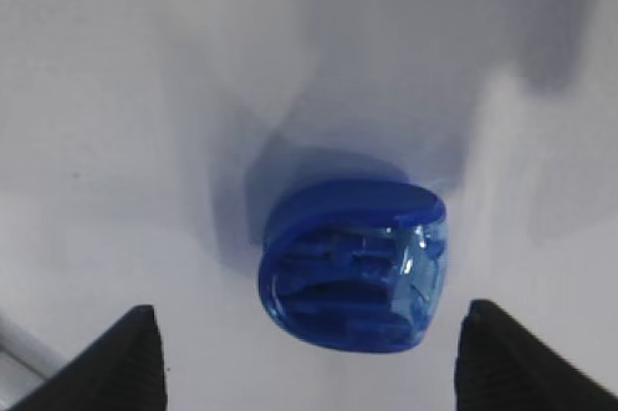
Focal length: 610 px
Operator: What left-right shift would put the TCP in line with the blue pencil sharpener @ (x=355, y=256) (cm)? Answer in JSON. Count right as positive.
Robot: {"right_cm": 1.0}
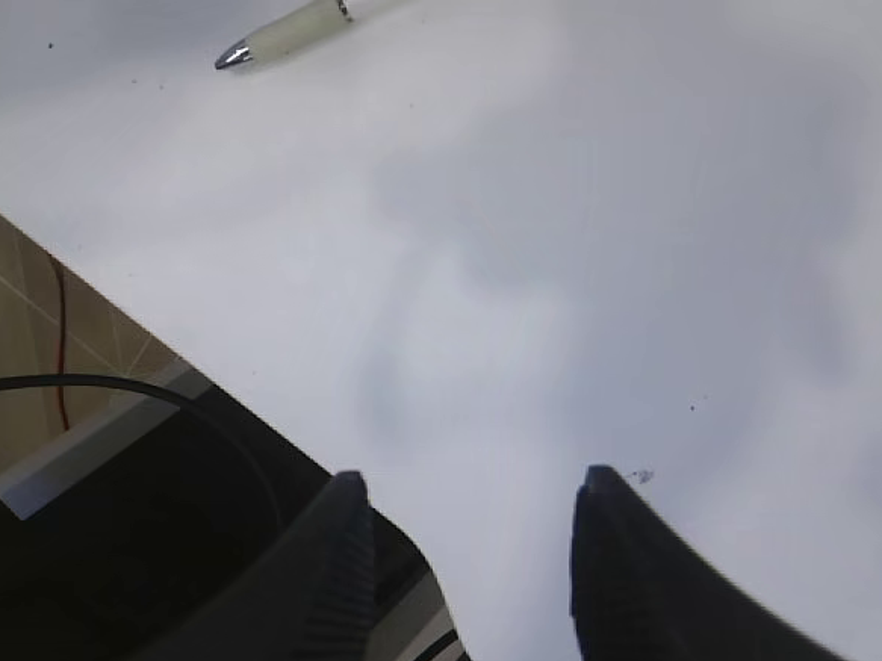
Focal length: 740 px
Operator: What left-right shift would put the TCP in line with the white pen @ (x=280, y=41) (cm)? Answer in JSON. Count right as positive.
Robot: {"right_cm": -6.5}
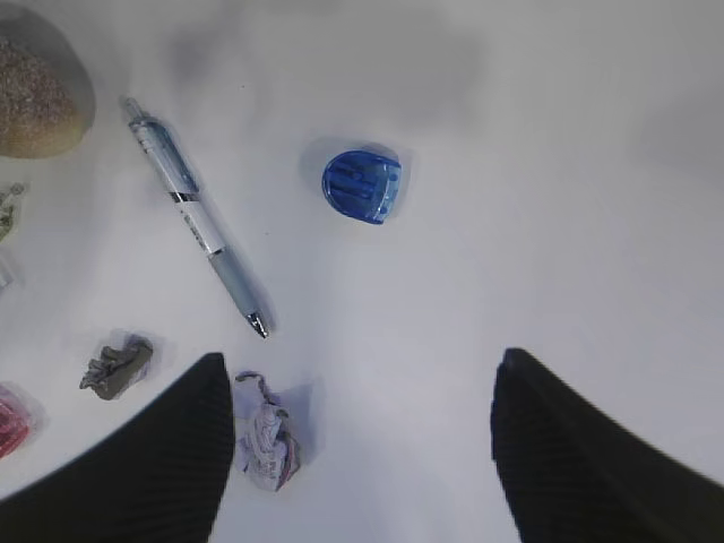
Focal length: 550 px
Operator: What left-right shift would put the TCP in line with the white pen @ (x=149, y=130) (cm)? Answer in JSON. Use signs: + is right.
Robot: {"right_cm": -10.9}
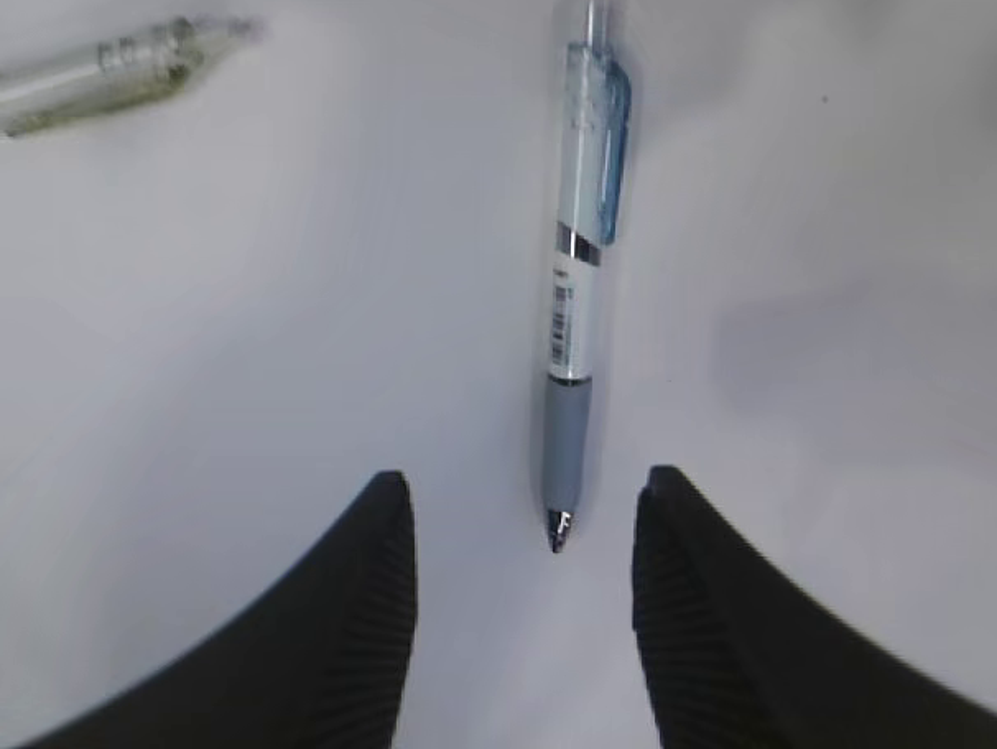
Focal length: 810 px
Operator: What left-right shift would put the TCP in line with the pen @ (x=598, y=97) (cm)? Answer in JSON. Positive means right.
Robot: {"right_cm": 2.0}
